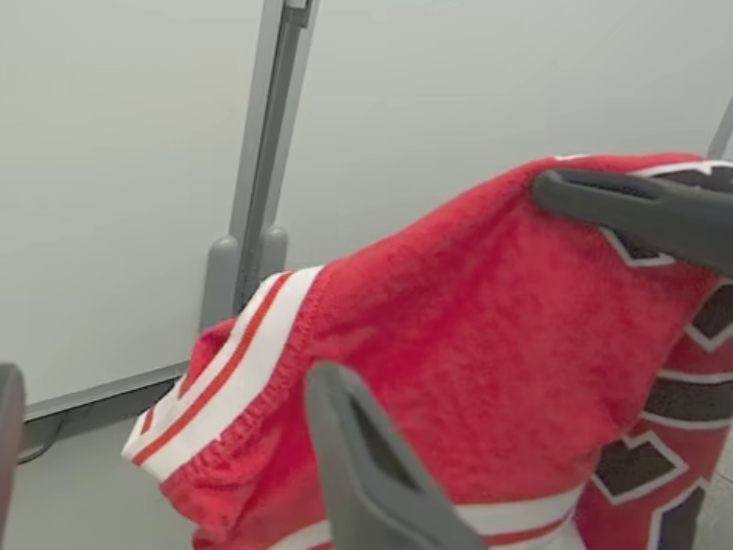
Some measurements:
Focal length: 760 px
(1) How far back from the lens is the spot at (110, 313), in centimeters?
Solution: Looks like 76.8 centimeters.
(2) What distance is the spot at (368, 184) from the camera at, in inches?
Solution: Somewhere near 38.7 inches.
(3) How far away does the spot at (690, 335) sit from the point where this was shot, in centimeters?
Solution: The camera is 20.7 centimeters from the spot at (690, 335).
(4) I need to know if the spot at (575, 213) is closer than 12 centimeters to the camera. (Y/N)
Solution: N
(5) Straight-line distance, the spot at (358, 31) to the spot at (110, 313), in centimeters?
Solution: It comes to 40.6 centimeters.
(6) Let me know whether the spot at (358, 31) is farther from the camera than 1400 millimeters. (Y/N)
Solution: N
